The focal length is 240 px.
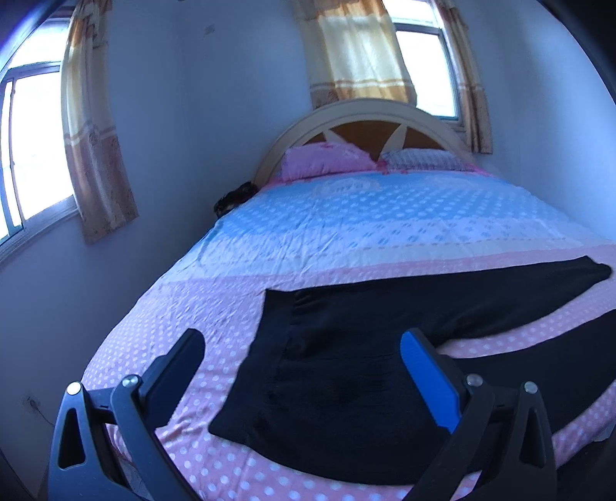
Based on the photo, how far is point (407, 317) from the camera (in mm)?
291

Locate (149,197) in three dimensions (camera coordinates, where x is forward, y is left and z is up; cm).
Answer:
(128.1, 100.0, 44.4)

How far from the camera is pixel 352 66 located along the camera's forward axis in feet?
4.366

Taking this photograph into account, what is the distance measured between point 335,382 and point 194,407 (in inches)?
6.96

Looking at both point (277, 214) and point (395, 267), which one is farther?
point (277, 214)

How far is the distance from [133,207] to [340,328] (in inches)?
54.85

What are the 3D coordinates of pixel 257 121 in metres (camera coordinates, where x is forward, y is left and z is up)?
(1.676, 0.362, 1.187)

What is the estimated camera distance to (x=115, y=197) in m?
0.939

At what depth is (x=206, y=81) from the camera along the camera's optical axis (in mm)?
1494

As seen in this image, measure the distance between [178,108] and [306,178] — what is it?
1332 mm

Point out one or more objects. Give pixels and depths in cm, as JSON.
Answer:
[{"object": "black fabric pants", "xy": [347, 370], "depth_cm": 23.5}, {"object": "bed", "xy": [347, 239], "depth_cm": 56.6}]

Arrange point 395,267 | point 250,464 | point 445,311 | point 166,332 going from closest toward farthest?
1. point 250,464
2. point 445,311
3. point 166,332
4. point 395,267

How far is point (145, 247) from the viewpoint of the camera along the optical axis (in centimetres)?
124.6

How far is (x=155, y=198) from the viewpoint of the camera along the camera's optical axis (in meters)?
1.335

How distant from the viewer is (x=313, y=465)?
152 millimetres

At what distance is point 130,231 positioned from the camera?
1129 millimetres

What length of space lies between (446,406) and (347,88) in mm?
1999

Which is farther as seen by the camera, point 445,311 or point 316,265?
point 316,265
